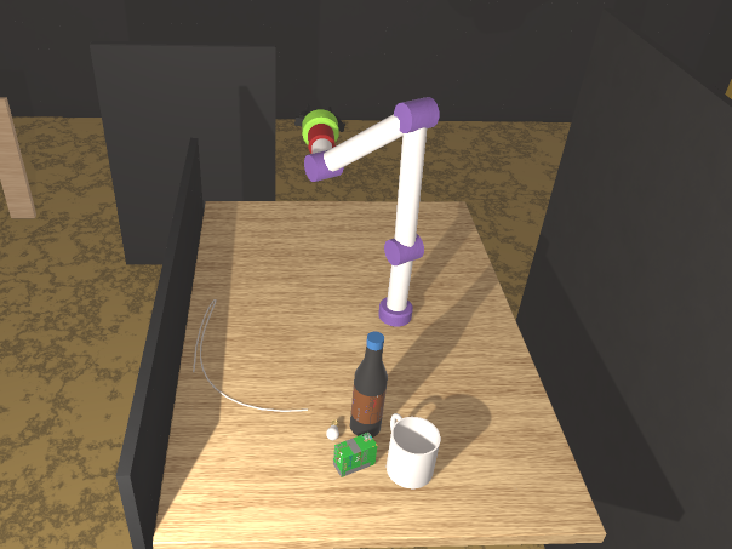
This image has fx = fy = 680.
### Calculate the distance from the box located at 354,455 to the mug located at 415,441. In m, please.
About 0.13 m apart.

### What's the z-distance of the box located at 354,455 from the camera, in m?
Estimated at 1.19 m.

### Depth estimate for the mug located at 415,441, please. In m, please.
Maybe 1.26 m.

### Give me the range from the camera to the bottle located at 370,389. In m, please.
The depth is 1.21 m.

